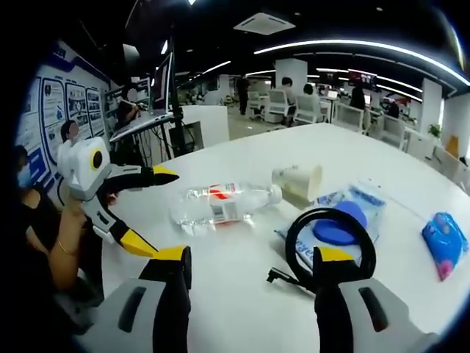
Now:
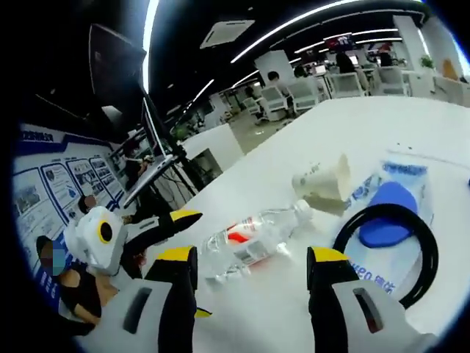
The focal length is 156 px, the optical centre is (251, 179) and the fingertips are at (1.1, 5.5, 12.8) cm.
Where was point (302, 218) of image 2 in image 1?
[272, 200]
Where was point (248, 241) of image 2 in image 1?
[227, 199]
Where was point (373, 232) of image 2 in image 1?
[326, 229]
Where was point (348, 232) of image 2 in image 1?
[305, 221]
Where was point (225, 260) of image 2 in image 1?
[200, 210]
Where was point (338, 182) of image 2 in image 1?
[309, 184]
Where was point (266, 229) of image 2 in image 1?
[243, 196]
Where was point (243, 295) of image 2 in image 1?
[204, 246]
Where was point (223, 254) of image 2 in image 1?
[201, 204]
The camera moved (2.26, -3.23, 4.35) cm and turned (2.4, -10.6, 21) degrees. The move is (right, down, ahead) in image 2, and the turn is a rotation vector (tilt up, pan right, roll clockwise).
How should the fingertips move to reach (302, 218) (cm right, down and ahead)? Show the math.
Match in image 1: (272, 200)
Lens distortion: too large to triangulate
Depth by eye ≈ 19.6 cm
Right of the camera ≈ 6.8 cm
Down from the camera ≈ 5.2 cm
From the fingertips = (right, down, depth) - fingertips = (6.8, 5.2, 19.6) - (1.1, 5.5, 12.8) = (5.7, -0.3, 6.8) cm
Between the fingers? no
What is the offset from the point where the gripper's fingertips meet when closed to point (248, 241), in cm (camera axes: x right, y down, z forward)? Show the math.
Match in image 1: (227, 199)
Lens distortion: too large to triangulate
Depth by eye ≈ 17.7 cm
Right of the camera ≈ -0.4 cm
Down from the camera ≈ 7.5 cm
From the fingertips = (right, down, depth) - fingertips = (-0.4, 7.5, 17.7) - (1.1, 5.5, 12.8) = (-1.5, 2.0, 4.9) cm
Between the fingers? no
